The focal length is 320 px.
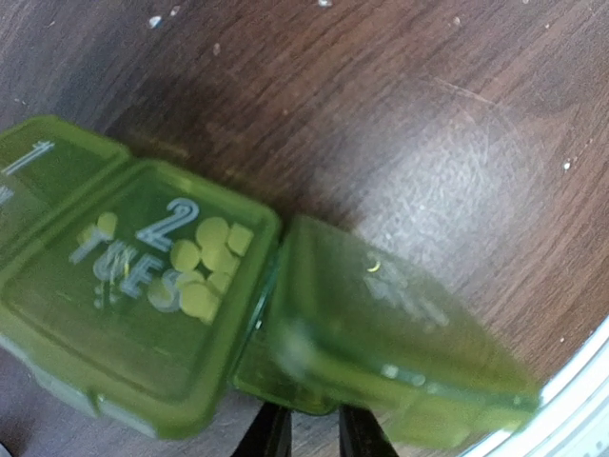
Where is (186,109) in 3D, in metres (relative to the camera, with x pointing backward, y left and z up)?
(-0.071, 0.032, 0.032)

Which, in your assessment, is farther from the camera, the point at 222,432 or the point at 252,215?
the point at 222,432

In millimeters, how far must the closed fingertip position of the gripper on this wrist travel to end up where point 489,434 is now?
81

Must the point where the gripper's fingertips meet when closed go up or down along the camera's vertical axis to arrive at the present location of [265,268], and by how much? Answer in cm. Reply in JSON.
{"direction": "up", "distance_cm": 4.7}

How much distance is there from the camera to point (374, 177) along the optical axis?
78 millimetres

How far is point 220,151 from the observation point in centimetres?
7.5

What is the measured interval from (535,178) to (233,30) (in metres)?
0.093

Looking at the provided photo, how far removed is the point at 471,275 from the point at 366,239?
3.4cm

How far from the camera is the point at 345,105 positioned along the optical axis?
0.073m

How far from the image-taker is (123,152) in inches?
2.79

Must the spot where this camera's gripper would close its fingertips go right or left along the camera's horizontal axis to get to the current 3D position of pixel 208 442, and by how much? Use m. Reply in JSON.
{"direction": "left", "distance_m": 0.040}

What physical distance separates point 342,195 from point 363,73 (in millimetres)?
31

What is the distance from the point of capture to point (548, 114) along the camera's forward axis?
7.4 centimetres

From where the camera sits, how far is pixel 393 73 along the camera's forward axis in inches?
2.80

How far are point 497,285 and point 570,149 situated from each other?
0.050m

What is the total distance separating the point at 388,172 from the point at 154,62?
67 mm

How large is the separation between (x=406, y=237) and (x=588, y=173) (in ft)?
0.233

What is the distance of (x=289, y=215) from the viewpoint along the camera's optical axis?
0.079m

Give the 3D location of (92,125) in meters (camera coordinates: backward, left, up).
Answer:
(-0.071, 0.061, 0.031)

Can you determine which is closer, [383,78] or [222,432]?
[383,78]

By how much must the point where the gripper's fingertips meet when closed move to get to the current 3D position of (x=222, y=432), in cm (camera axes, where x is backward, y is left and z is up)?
(-0.4, 3.4, -1.7)

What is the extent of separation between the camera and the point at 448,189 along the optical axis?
7.9cm

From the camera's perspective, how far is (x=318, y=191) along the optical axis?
0.078 m

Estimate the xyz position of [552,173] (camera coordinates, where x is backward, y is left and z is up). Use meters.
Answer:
(-0.078, -0.073, 0.020)
